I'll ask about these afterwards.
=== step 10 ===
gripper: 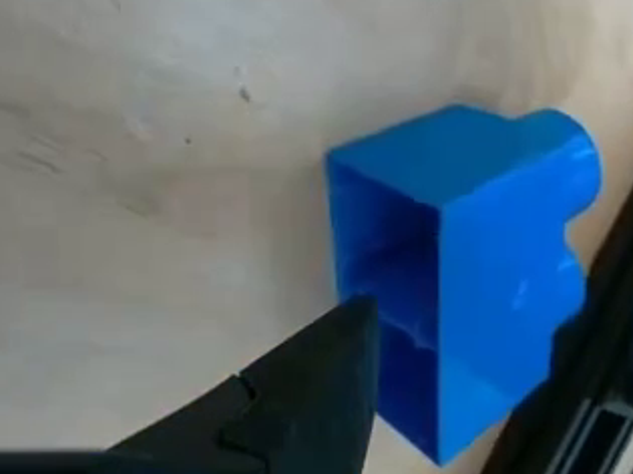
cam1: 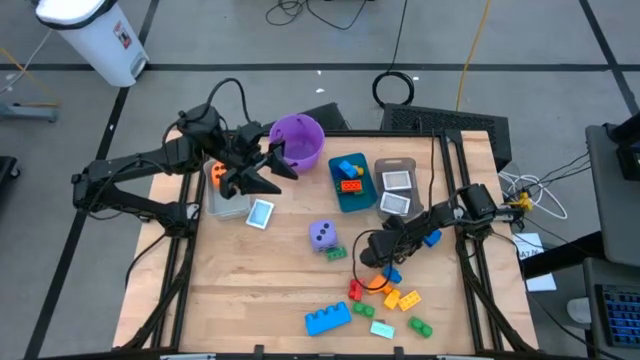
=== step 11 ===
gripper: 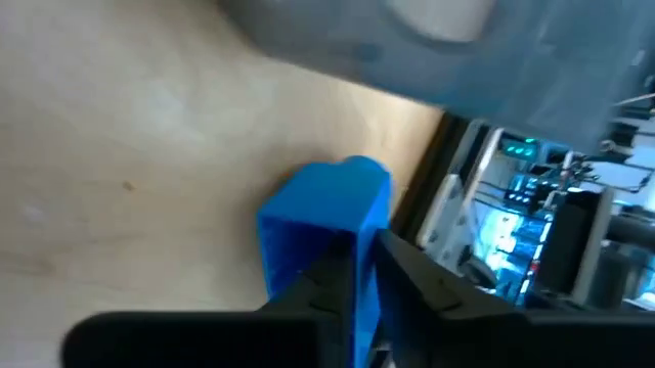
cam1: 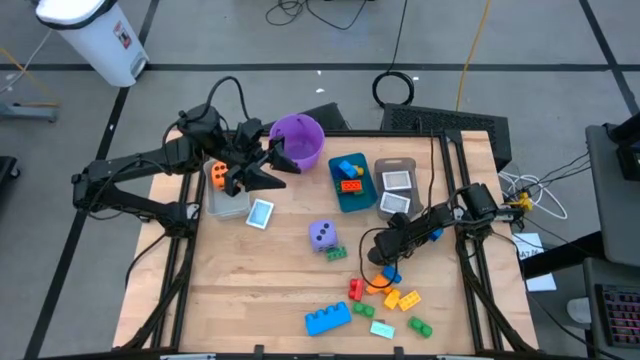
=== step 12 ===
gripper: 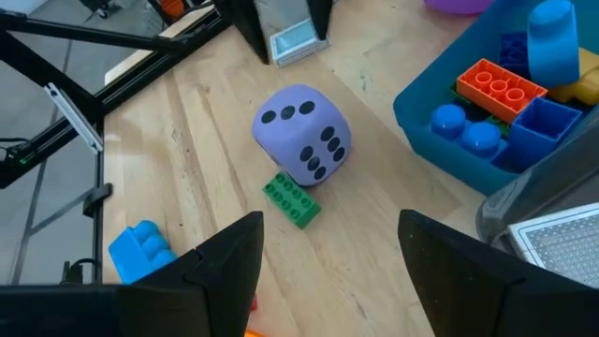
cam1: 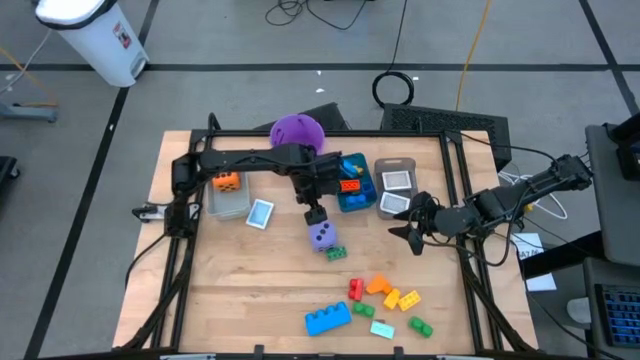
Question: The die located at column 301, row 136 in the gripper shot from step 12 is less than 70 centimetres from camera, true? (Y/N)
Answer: Y

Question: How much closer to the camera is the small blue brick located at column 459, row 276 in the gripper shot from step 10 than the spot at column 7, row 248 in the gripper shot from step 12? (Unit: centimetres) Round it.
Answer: 192 centimetres

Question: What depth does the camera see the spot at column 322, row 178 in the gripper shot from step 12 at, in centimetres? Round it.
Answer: 33 centimetres

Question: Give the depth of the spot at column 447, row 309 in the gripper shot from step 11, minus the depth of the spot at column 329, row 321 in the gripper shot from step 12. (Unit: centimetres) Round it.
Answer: -21 centimetres

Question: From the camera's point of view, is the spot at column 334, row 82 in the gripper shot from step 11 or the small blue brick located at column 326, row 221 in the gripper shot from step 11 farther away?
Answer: the spot at column 334, row 82 in the gripper shot from step 11

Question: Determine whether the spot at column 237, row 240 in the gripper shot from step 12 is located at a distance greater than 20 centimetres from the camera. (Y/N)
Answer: N

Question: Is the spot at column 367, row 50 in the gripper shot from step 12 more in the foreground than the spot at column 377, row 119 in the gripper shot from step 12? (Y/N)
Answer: N

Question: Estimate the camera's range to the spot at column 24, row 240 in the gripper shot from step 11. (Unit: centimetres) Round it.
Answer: 7 centimetres

